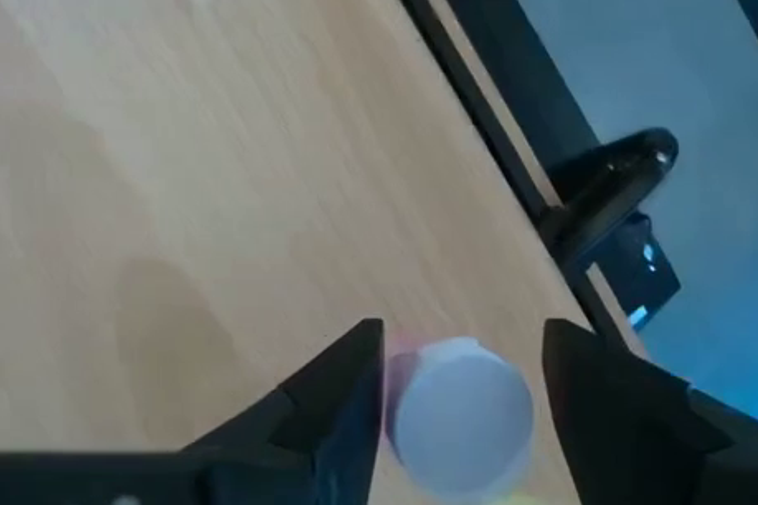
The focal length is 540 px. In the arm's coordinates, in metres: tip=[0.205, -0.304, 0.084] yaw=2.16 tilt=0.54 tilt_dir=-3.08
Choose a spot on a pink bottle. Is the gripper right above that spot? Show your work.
Pink bottle: pixel (456, 418)
Going straight down, the gripper lands at: (456, 354)
Gap right in the image ≈ -0.006 m
Gap up in the image ≈ -0.011 m
Image right, in the arm's axes = (cos(yaw), sin(yaw)) = (cos(2.16), sin(2.16)) = (-0.556, 0.831)
Image up, in the arm's axes = (-sin(yaw), cos(yaw)) = (-0.831, -0.556)
Move = gap right * image right + gap up * image up = -0.006 * (-0.556, 0.831) + (-0.011) * (-0.831, -0.556) = (0.012, 0.001) m
New position = tip + move = (0.205, -0.304) + (0.012, 0.001) = (0.217, -0.303) m
Length of the move = sqrt(0.012^2 + 0.001^2) = 0.012 m
Lined up (within 0.02 m)? 0.012 < 0.02, so yes
